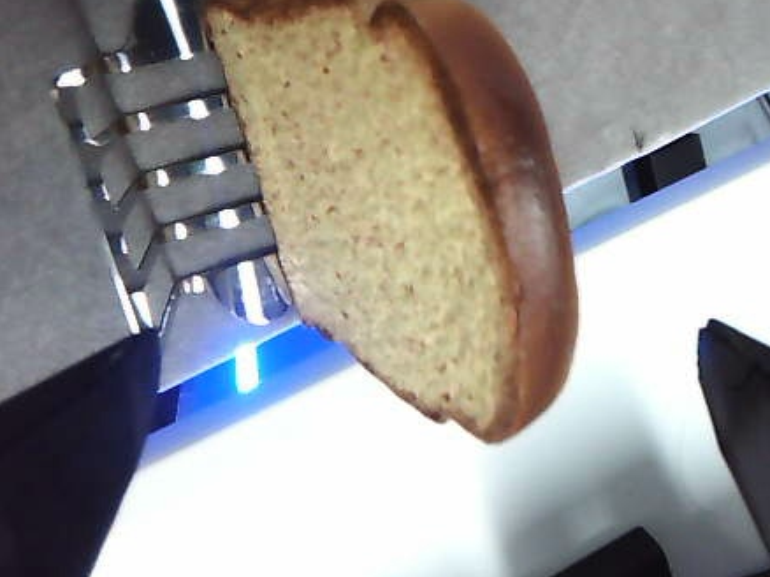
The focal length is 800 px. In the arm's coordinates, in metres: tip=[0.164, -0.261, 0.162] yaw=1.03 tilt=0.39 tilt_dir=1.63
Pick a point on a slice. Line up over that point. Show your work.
Slice: at (385, 196)
Where the gripper would land: (324, 242)
Gap right in the image ≈ 0.007 m
Gap up in the image ≈ 0.018 m
Image right, in the arm's axes = (cos(yaw), sin(yaw)) = (cos(1.03), sin(1.03)) = (0.515, 0.857)
Image up, in the arm's axes = (-sin(yaw), cos(yaw)) = (-0.857, 0.515)
Move = gap right × image right + gap up × image up = 0.007 × (0.515, 0.857) + 0.018 × (-0.857, 0.515) = (-0.012, 0.015) m
Target = tip + move = (0.164, -0.261) + (-0.012, 0.015) = (0.152, -0.246) m
Distance to move = √((-0.012)² + 0.015²) = 0.019 m
Lined up before the move (within 0.02 m)? 0.019 < 0.02, so yes
